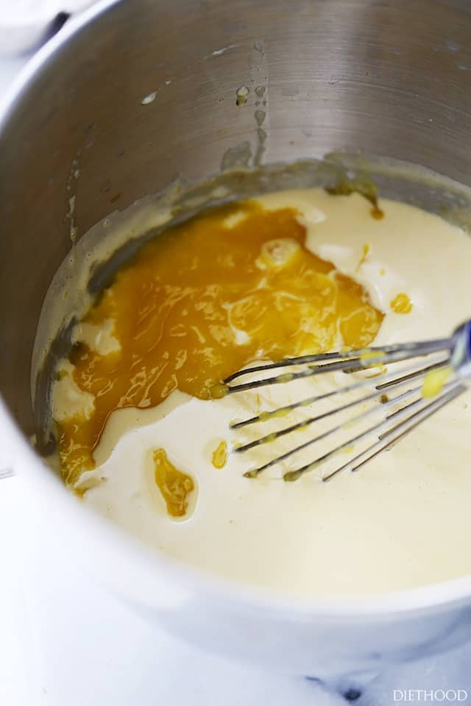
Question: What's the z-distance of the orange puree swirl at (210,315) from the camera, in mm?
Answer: ~477 millimeters

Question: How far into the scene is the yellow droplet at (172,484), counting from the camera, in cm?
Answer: ~43.6 centimeters

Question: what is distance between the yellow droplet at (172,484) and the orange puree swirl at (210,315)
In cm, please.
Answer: ~8.0 centimeters

